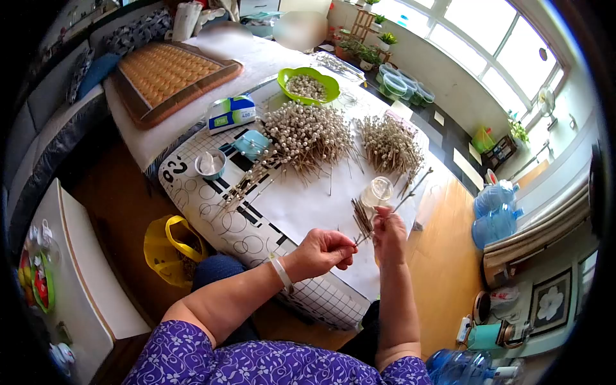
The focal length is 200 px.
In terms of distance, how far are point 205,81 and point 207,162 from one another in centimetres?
38.5

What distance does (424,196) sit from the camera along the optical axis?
865 millimetres

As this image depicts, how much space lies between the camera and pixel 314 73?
709 mm

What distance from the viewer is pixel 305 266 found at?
0.921 ft

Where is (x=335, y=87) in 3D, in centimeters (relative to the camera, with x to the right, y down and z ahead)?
(11.8, -39.1, 67.7)

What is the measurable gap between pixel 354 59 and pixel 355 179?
80.83 inches

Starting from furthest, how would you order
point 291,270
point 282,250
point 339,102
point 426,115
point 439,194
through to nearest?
point 426,115, point 439,194, point 339,102, point 282,250, point 291,270

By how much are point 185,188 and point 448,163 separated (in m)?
1.988

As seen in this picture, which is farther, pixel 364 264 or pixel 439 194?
pixel 439 194

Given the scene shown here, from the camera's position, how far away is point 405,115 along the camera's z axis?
1.637m

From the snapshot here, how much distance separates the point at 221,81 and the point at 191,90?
12.6 centimetres

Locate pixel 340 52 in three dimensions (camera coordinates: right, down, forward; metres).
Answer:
(0.397, -1.522, 1.765)

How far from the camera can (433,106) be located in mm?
1942

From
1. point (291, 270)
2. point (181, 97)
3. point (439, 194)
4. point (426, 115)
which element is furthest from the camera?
point (426, 115)

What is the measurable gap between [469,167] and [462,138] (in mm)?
560

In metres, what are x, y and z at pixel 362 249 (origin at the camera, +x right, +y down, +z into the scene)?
(0.146, 0.151, 0.463)

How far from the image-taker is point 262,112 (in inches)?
23.60

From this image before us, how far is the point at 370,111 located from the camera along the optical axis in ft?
2.422

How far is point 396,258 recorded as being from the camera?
328mm

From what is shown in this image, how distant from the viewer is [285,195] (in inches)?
19.20

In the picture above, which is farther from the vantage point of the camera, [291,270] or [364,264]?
[364,264]

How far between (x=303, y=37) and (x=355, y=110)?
149.6 cm
